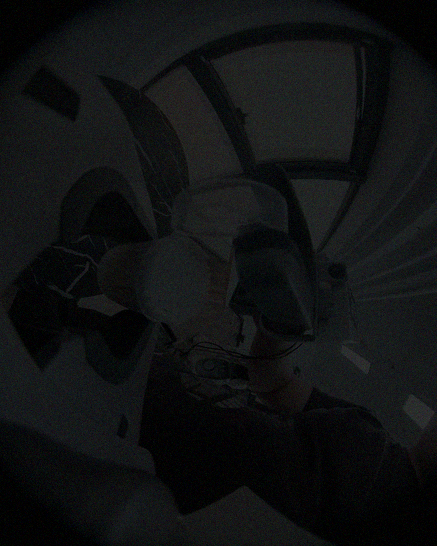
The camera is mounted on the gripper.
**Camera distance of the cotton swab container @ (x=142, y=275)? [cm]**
about 6.9 centimetres

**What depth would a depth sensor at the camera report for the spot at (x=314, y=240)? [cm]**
about 162.1 centimetres

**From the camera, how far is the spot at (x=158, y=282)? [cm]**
about 7.2 centimetres

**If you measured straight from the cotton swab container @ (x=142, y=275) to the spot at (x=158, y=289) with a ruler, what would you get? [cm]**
about 1.3 centimetres

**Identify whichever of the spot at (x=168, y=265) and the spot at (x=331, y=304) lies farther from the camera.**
the spot at (x=331, y=304)

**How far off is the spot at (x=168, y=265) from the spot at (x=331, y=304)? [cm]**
about 15.1 centimetres

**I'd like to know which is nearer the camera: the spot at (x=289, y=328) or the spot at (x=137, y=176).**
the spot at (x=137, y=176)

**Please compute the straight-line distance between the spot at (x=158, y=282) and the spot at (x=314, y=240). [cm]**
about 218.0 centimetres

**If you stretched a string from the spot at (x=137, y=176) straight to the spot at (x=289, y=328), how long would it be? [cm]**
about 17.5 centimetres

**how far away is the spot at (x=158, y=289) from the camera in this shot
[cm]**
about 7.2 centimetres

